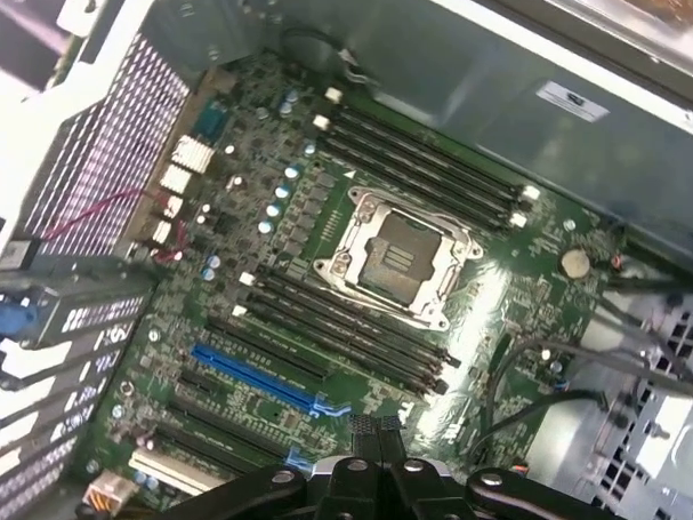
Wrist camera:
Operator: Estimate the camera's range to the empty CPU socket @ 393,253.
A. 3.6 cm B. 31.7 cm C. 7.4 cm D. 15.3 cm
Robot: B.
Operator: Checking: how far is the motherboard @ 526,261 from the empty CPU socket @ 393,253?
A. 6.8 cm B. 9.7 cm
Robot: B.
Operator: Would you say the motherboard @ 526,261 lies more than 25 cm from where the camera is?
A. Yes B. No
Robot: A.
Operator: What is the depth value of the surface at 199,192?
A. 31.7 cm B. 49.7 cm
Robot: A.
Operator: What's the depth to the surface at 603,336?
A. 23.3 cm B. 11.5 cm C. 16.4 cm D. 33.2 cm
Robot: D.
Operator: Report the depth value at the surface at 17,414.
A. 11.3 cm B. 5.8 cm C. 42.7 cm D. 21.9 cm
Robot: D.
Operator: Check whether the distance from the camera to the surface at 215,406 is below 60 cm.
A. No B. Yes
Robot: B.
